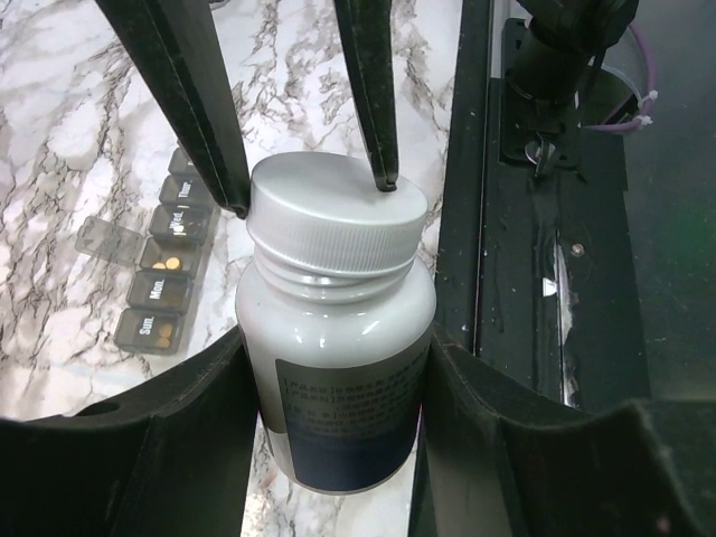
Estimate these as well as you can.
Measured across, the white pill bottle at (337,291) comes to 1.8 inches.
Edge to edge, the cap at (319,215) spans 1.3 inches.
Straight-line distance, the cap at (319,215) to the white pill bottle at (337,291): 0.7 inches.
